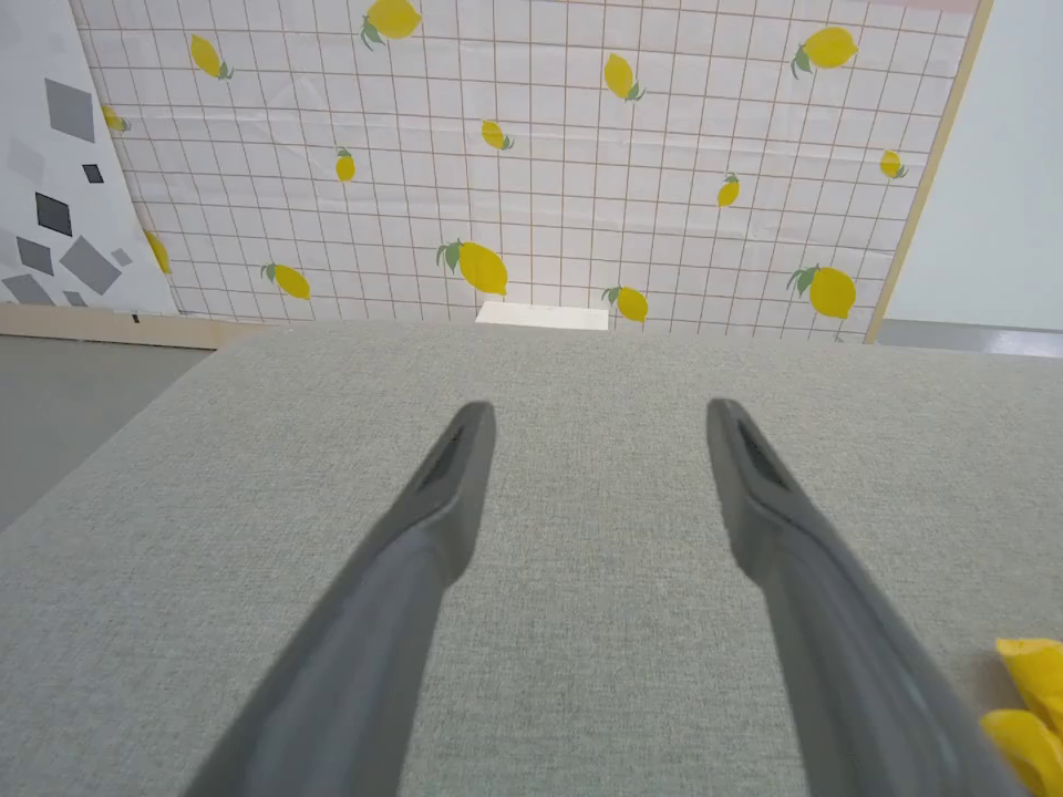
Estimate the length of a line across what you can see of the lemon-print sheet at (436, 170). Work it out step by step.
Physical size ≈ 121.6 cm
Opposite edges: (125, 170), (925, 170)
Size in pixels = 925 - 125 = 800 px
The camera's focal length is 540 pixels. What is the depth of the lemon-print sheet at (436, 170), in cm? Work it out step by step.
Distance from the camera = focal length · physical size / size in pixels = 540 · 121.6 / 800 = 82.1 cm
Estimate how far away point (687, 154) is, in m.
0.781
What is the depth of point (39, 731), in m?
0.165
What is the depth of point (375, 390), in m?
0.329
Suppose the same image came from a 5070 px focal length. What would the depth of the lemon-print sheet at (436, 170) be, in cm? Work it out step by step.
Distance from the camera = focal length · physical size / size in pixels = 5070 · 121.6 / 800 = 770.6 cm
